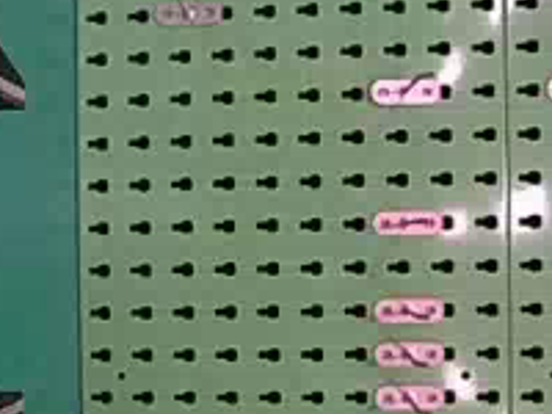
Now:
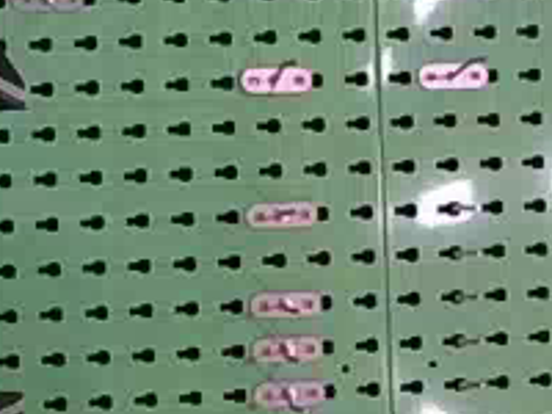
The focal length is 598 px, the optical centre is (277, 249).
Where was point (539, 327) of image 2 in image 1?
out of view
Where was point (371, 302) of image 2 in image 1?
[493, 310]
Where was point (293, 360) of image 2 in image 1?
[415, 364]
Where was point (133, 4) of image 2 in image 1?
[269, 17]
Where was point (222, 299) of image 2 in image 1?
[346, 303]
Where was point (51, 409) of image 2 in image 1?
[181, 402]
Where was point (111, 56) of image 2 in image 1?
[246, 68]
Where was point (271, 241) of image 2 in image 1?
[396, 248]
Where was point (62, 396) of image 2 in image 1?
[191, 390]
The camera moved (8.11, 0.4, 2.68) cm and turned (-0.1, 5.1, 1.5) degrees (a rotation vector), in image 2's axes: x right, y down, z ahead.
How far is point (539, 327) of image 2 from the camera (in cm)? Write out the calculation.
Same point in image 1: out of view, so can't triangulate
Estimated depth: about 68.0 cm
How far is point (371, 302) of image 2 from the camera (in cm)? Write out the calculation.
Same point in image 1: (493, 310)
Lens distortion: small
With the camera's turn undone = (493, 310) rotated by (0.1, -5.1, -1.5) degrees = (436, 302)
Shift in x = 436 - 371 = 65 px
Pixels from centre = 436 - 277 = 159 px
Depth = (focal length * move right - pixels from centre * move ahead) / shift = (598 * 8.11 - 159 * 2.68) / 65 = (4849.78 - 426.12) / 65 = 4423.66 / 65 = 68.1 cm
